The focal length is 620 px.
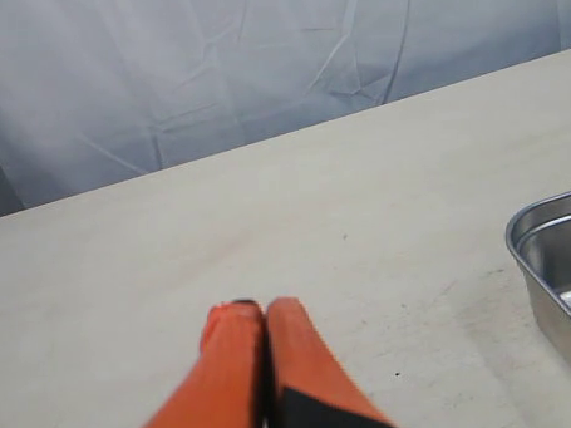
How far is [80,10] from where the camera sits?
2.173ft

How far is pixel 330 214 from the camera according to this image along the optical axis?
20.85 inches

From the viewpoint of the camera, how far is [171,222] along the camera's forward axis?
586 millimetres

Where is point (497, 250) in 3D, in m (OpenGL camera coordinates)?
(0.146, -0.025, -0.439)

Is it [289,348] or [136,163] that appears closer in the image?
[289,348]

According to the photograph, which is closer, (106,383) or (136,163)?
(106,383)

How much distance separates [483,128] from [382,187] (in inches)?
4.92

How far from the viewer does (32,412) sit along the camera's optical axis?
0.414 meters

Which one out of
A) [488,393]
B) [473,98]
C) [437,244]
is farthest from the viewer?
[473,98]

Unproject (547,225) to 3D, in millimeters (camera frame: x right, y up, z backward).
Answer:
(151, -6, -368)

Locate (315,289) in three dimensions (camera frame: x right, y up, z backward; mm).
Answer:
(22, -54, -449)

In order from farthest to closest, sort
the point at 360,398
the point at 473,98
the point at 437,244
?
the point at 473,98 > the point at 437,244 > the point at 360,398

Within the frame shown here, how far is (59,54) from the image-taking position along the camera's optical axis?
26.99 inches

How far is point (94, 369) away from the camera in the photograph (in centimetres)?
43.4

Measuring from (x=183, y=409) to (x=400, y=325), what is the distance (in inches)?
13.15

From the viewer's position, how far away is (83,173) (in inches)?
30.22

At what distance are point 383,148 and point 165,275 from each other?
9.66 inches

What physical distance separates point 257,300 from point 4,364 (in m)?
0.197

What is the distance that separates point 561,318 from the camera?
0.315 metres

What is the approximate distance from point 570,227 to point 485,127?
23.7 cm

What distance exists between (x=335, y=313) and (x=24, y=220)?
0.412m

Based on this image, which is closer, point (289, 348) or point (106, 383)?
point (289, 348)

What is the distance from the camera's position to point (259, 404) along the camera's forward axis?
0.305ft
